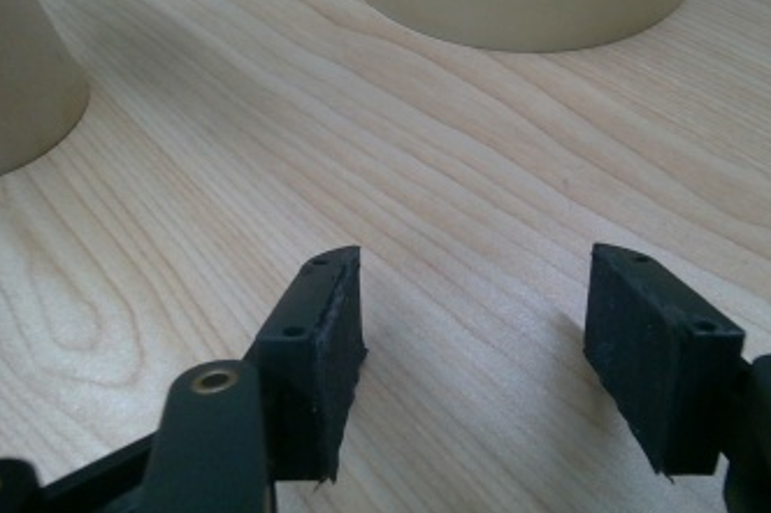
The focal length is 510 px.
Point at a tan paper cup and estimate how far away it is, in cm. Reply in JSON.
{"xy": [498, 10], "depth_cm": 14.7}
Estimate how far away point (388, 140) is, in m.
0.139
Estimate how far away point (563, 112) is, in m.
0.144
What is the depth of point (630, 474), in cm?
9.5
